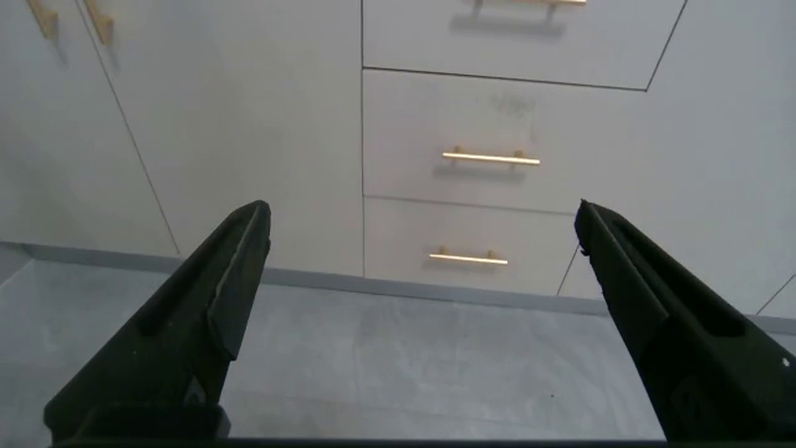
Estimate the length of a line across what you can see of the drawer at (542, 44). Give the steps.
Real size ≈ 38.9 cm
Opposite edges: (363, 44), (664, 44)
Apparent size = 664 - 363 = 301 px
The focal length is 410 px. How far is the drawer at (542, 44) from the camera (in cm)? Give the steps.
Depth = focal length * real size / apparent size = 410 * 38.9 / 301 = 53.0 cm
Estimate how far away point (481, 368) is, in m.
0.795
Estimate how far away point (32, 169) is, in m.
0.747
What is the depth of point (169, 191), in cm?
74.7
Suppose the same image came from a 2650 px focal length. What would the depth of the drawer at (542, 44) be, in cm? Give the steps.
Depth = focal length * real size / apparent size = 2650 * 38.9 / 301 = 342.5 cm
